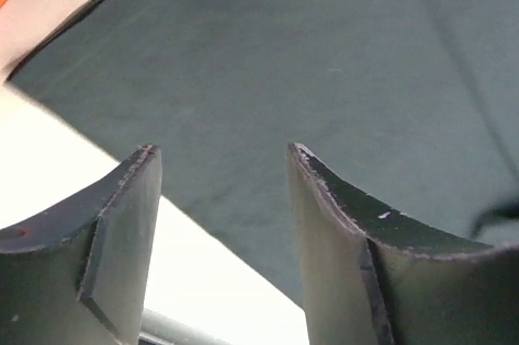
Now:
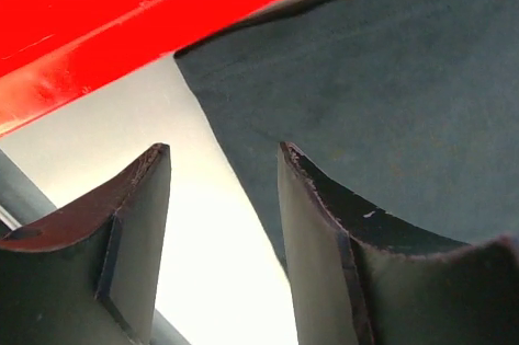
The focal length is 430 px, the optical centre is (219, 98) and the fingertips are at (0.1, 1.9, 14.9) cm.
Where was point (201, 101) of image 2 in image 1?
[46, 106]
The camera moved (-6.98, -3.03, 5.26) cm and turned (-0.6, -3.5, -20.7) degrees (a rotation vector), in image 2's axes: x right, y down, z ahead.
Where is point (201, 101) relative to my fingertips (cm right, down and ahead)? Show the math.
In image 1: (46, 106)
Lens distortion: small
With the camera's turn undone = (46, 106) rotated by (0.6, 3.5, 20.7) degrees = (84, 46)
Shift in x = 84 - 201 = -117 px
Pixels from centre = 84 - 219 = -135 px
Depth = (focal length * move right - pixels from centre * move ahead) / shift = (430 * (-6.98) - (-135) * 5.26) / (-117) = (-3001.4 - (-710.1)) / (-117) = -2291.3 / (-117) = 19.6 cm
Right of the camera = (x - centre x) * depth / focal length = (201 - 219) * 19.6 / 430 = -0.8 cm
Down from the camera = (y - centre y) * depth / focal length = (101 - 98) * 19.6 / 430 = 0.1 cm
From the fingertips = (right, down, depth) - fingertips = (-0.8, 0.1, 19.6) - (0.1, 1.9, 14.9) = (-0.9, -1.8, 4.7) cm
Between the fingers? no
